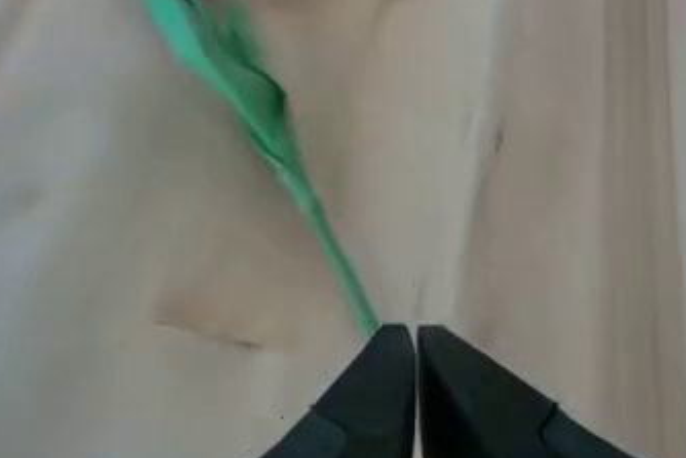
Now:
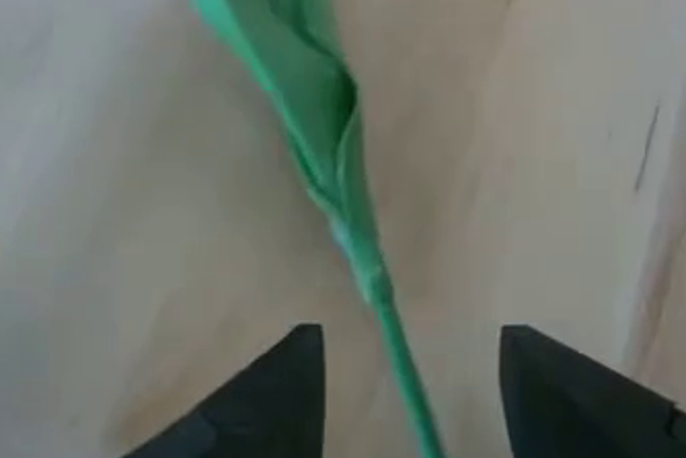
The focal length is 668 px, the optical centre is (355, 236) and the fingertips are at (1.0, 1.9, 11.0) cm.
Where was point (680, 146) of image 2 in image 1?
[487, 115]
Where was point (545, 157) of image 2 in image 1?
[406, 132]
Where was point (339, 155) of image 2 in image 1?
[280, 131]
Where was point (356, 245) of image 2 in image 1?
[295, 182]
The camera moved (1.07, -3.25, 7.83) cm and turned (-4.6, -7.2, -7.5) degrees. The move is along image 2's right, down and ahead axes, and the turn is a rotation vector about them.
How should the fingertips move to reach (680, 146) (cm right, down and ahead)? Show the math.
Same point in image 1: (487, 115)
Lens distortion: small
Without the rotation = (487, 115) rotated by (4.6, 7.2, 7.5) degrees = (599, 78)
Parallax in x = 599 − 680 = -81 px
Pixels from centre = 599 − 355 = 244 px
Depth = (focal length × move right − pixels from centre × move ahead) ÷ parallax = (668 × 1.07 − 244 × 7.83) ÷ (-81) = (714.76 − 1910.52) ÷ (-81) = -1195.76 ÷ (-81) = 14.8 cm
Right of the camera = (x − centre x) × depth ÷ focal length = (680 − 355) × 14.8 ÷ 668 = 7.2 cm
Down from the camera = (y − centre y) × depth ÷ focal length = (146 − 236) × 14.8 ÷ 668 = -2.0 cm
From the fingertips = (right, down, depth) − fingertips = (7.2, -2.0, 14.8) − (1.0, 1.9, 11.0) = (6.2, -3.9, 3.8) cm
Between the fingers? no
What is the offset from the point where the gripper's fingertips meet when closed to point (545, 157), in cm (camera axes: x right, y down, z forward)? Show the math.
Same point in image 1: (406, 132)
Lens distortion: small
Without the rotation = (406, 132) rotated by (4.6, 7.2, 7.5) degrees = (510, 87)
Parallax in y = 87 − 157 = -70 px
Pixels from centre = 87 − 236 = -149 px
Depth = (focal length × move down − pixels from centre × move ahead) ÷ parallax = (668 × (-3.25) − (-149) × 7.83) ÷ (-70) = (-2171 − (-1166.67)) ÷ (-70) = -1004.33 ÷ (-70) = 14.3 cm
Right of the camera = (x − centre x) × depth ÷ focal length = (545 − 355) × 14.3 ÷ 668 = 4.1 cm
Down from the camera = (y − centre y) × depth ÷ focal length = (157 − 236) × 14.3 ÷ 668 = -1.7 cm
From the fingertips = (right, down, depth) − fingertips = (4.1, -1.7, 14.3) − (1.0, 1.9, 11.0) = (3.1, -3.6, 3.3) cm
Between the fingers? no
